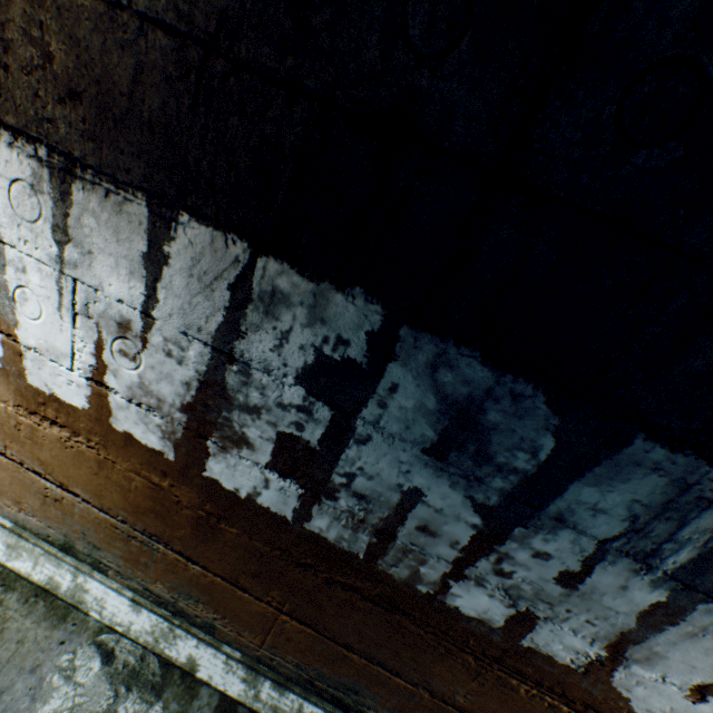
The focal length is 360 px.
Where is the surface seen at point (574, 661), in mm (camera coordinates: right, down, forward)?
(683, 956, 1118)

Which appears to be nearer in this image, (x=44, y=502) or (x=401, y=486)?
(x=401, y=486)

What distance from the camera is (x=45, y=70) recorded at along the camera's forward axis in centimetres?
84

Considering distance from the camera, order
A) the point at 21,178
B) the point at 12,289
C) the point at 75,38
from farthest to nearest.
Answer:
the point at 12,289, the point at 21,178, the point at 75,38

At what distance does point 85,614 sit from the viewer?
166cm

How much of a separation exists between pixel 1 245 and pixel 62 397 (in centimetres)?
52

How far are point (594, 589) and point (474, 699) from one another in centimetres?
72

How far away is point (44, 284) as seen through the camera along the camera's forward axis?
110 centimetres

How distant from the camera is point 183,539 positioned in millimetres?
1406

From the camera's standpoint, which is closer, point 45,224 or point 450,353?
point 450,353

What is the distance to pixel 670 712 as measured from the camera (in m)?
1.10

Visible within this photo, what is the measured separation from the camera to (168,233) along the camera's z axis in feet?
3.03

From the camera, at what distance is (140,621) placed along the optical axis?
1640mm

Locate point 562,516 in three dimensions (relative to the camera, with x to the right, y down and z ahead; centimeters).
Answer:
(54, 42, 94)

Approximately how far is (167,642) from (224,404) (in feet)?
4.43

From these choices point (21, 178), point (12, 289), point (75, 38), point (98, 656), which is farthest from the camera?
point (98, 656)

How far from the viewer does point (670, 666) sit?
1031mm

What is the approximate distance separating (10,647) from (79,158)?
1.96 metres

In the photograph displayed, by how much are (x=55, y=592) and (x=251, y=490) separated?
131 centimetres

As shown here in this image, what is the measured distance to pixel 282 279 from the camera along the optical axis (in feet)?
2.92

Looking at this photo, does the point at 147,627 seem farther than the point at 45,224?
Yes

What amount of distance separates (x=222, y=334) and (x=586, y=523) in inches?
43.1

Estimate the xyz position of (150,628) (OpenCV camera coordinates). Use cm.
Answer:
(-94, 125, 163)
